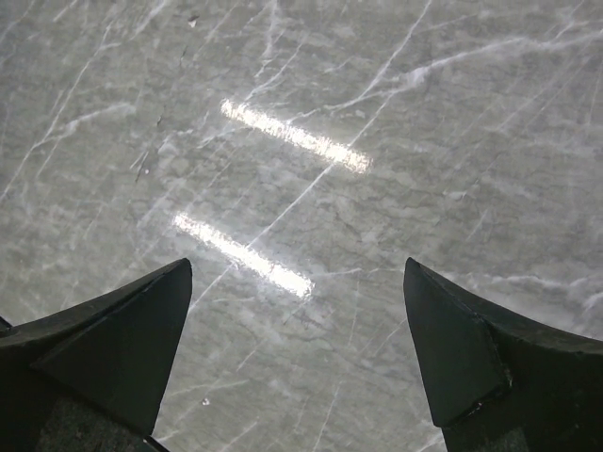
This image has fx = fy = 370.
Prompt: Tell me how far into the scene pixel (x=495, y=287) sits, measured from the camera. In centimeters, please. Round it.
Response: It's 29 cm away.

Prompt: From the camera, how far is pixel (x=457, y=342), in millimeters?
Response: 95 mm from the camera.

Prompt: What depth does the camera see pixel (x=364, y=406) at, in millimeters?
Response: Roughly 319 mm from the viewpoint.

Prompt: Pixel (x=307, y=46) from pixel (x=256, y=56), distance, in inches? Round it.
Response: That's roughly 2 in.

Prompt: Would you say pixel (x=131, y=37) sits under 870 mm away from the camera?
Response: yes

